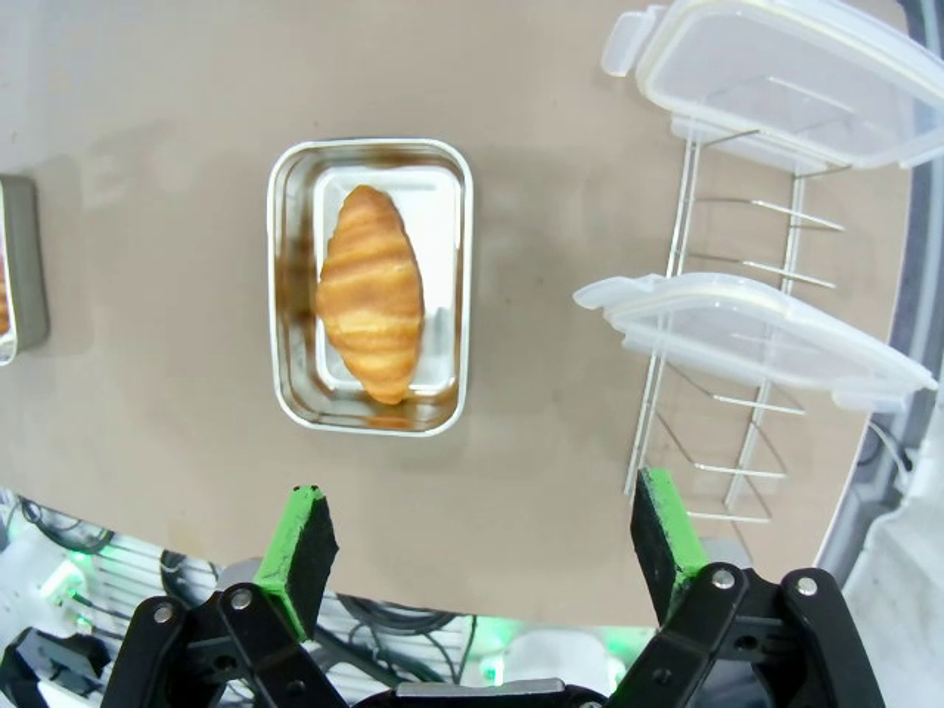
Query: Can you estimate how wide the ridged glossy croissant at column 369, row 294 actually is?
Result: About 69 mm, judging by the image.
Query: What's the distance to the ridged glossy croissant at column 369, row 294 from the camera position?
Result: That's 328 mm.
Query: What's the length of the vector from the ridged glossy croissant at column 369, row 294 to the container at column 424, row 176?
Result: Close to 93 mm.
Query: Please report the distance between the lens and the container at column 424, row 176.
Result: 352 mm, roughly.
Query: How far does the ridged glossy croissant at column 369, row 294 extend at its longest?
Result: It measures roughly 138 mm.
